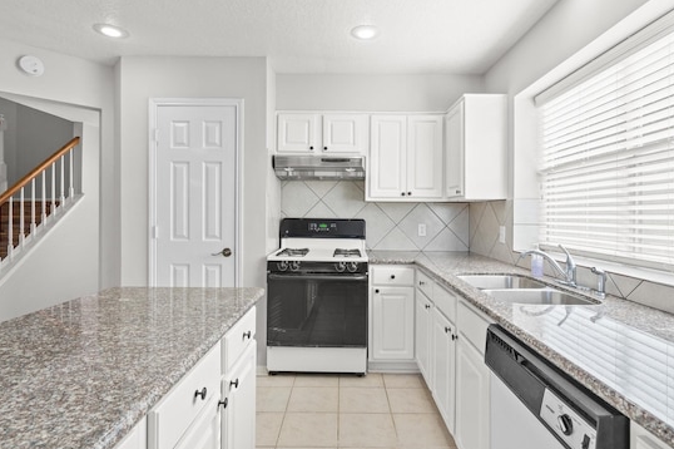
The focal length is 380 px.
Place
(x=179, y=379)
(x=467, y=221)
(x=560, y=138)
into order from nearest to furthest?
(x=179, y=379) < (x=560, y=138) < (x=467, y=221)

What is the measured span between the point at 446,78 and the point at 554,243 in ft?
5.40

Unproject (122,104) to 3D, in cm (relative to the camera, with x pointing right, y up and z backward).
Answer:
(-166, 93, -299)

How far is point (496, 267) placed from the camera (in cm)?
251

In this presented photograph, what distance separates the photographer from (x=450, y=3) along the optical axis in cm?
210

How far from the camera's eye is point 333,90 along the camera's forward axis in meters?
3.26

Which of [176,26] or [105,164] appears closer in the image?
[176,26]

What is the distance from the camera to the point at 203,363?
45.0 inches

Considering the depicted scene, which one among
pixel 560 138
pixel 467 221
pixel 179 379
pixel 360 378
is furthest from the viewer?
pixel 467 221

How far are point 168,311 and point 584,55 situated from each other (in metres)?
2.27

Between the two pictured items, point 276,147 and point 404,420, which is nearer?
point 404,420

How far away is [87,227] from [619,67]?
488 centimetres

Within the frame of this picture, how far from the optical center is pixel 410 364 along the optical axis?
3.03 metres

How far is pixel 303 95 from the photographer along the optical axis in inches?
129

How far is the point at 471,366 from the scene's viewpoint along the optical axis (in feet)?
5.65

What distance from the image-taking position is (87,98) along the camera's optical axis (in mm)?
3067

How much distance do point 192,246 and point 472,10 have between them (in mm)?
2519

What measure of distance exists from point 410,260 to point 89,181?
153 inches

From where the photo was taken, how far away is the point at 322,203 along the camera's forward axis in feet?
11.4

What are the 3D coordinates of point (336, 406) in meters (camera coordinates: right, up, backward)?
(0.00, -1.17, -2.52)

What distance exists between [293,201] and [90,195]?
2.62m

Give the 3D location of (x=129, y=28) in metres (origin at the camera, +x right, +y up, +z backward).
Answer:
(-1.35, 1.28, -2.50)

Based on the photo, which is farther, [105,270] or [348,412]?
[105,270]
